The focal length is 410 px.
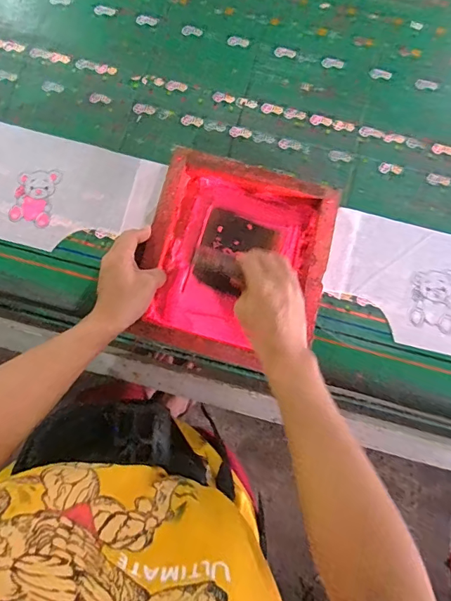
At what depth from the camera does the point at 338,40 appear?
2.032 feet

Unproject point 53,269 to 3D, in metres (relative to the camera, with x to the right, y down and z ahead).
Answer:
(-0.249, -0.045, 0.562)

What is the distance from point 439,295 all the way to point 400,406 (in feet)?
0.552

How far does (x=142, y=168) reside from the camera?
22.94 inches

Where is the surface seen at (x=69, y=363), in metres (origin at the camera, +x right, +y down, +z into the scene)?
(-0.172, 0.067, 0.446)

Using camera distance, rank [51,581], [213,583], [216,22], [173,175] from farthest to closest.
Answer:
[216,22]
[173,175]
[213,583]
[51,581]

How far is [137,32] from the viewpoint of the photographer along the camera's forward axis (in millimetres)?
588

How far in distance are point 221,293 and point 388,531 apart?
0.310 m

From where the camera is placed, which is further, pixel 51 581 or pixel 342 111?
pixel 342 111

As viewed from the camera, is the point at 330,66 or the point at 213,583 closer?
the point at 213,583

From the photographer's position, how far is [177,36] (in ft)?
1.937

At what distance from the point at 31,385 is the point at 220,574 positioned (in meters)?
0.245

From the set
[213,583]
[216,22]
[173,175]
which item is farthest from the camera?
[216,22]

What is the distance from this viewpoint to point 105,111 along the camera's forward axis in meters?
0.580

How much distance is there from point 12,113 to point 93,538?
0.570 m

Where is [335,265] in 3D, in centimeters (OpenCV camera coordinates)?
(15.4, -5.5, 60.1)

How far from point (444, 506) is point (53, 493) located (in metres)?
1.563

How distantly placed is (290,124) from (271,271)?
0.272 metres

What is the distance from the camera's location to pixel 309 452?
1.472 ft

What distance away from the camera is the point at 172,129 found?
591 millimetres

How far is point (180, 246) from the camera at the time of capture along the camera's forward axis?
0.575 meters

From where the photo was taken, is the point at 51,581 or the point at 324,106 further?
the point at 324,106

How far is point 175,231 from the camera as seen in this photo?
574 mm
